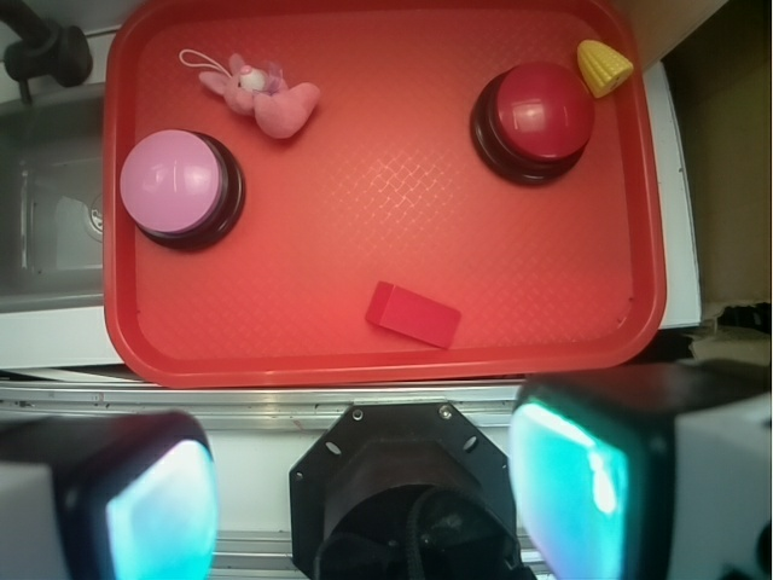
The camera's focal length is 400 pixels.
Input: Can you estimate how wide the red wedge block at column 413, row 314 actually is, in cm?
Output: 3.1 cm.
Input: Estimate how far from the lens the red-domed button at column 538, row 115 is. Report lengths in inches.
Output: 10.6 in.
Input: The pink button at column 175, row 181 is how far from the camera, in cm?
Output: 26.1 cm.
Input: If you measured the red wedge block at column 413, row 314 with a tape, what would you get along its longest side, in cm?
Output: 6.5 cm.
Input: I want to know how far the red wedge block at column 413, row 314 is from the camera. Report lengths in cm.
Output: 28.4 cm.
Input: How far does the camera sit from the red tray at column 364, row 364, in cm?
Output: 28.5 cm.
